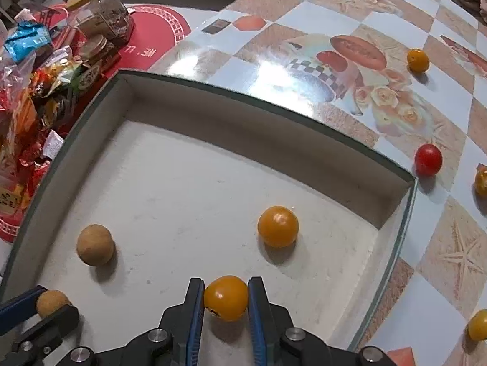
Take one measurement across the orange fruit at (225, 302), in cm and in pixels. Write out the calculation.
True span ≈ 2.2 cm
Opposite edges: (225, 275), (225, 321)
Span in the image = 321 - 275 = 46 px
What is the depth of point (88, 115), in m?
0.154
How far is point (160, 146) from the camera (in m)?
0.169
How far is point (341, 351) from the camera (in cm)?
7.2
